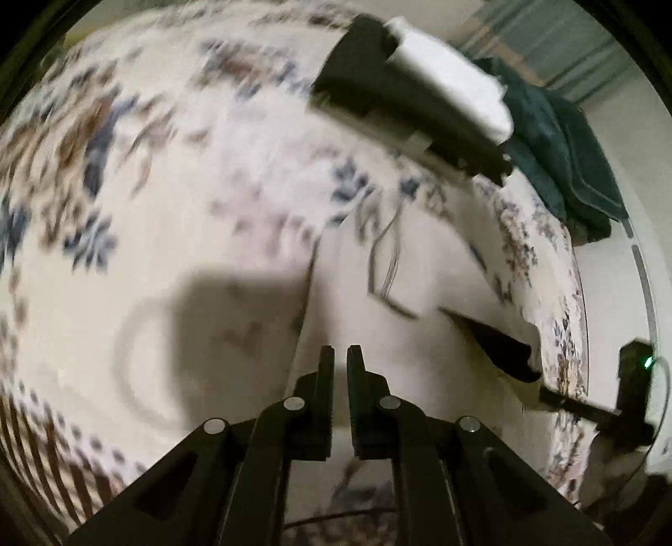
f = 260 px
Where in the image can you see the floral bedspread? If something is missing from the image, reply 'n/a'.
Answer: (177, 176)
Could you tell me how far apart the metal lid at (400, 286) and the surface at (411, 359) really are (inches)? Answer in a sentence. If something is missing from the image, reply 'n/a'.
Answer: n/a
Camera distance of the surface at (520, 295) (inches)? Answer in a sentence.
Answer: Relative to the camera, the surface at (520, 295) sits at a depth of 16.1 in.
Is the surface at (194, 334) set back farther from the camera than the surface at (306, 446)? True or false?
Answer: True.
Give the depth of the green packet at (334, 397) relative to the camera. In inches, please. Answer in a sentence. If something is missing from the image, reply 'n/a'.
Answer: n/a
